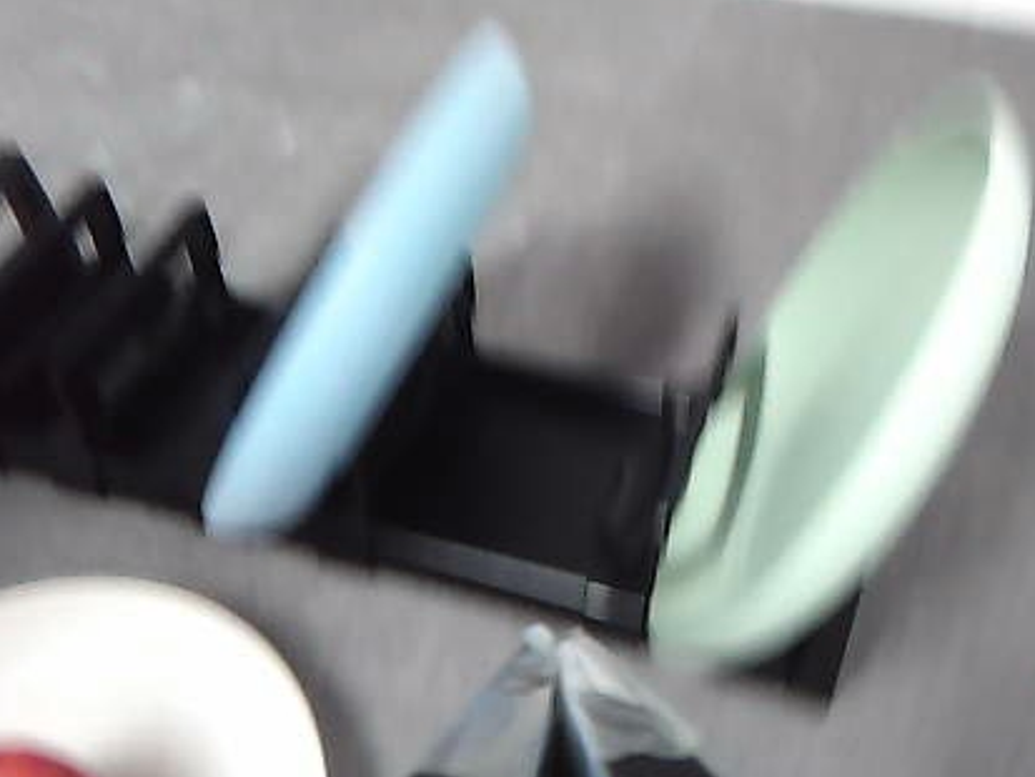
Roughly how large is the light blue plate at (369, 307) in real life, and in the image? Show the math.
Actual size ≈ 17.8 cm
Opposite edges: (232, 533), (517, 58)
Size in the image = √((517 − 232)² + (533 − 58)²) = 554 px
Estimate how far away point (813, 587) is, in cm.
29.2
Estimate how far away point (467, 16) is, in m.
0.701
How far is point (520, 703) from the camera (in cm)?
11.1
